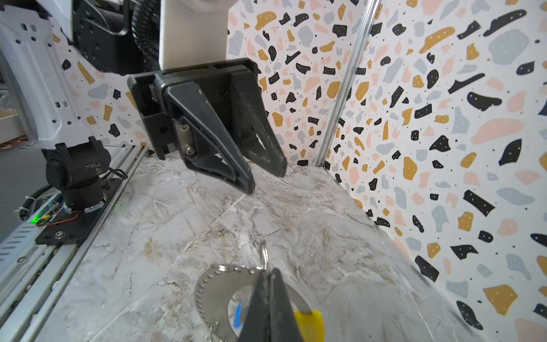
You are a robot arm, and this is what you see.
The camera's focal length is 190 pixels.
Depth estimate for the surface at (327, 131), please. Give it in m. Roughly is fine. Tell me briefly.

The estimated depth of the surface at (327, 131) from the camera is 0.86 m.

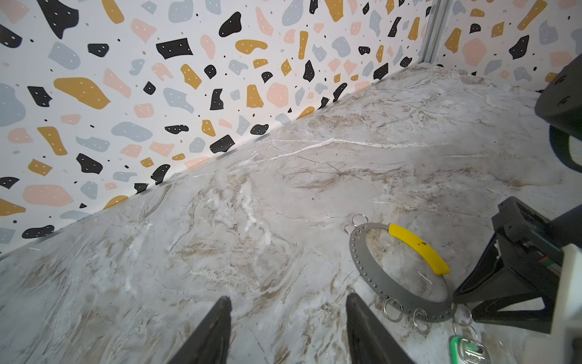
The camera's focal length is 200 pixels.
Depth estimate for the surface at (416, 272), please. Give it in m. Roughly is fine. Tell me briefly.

The estimated depth of the surface at (416, 272) from the camera is 0.25 m.

